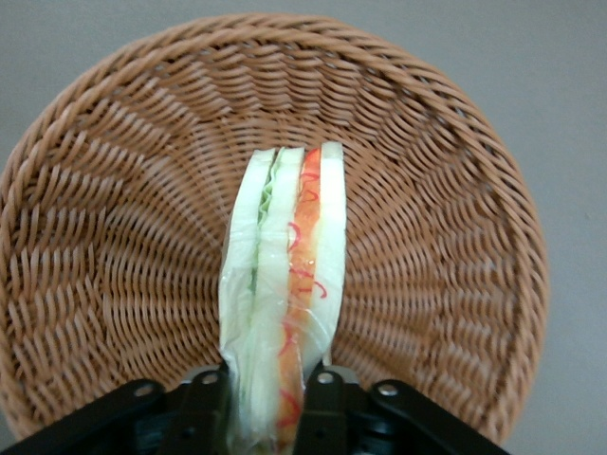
Question: Which is at less depth: the spot at pixel (x=254, y=391) or the spot at pixel (x=430, y=339)?
Answer: The spot at pixel (x=254, y=391), I think.

Question: The spot at pixel (x=68, y=318) nearer to the lens than the spot at pixel (x=287, y=411)?
Answer: Nope

Question: Which is nearer to the camera, would you say: the spot at pixel (x=339, y=442) or the spot at pixel (x=454, y=282)?
Answer: The spot at pixel (x=339, y=442) is closer.

Question: The spot at pixel (x=521, y=127) is how far from the camera?
Answer: About 9.5 in from the camera.

Question: In three-dimensional space, how far apart are the spot at pixel (x=68, y=318) and the spot at pixel (x=521, y=127)?
Answer: Estimated: 12.2 in.

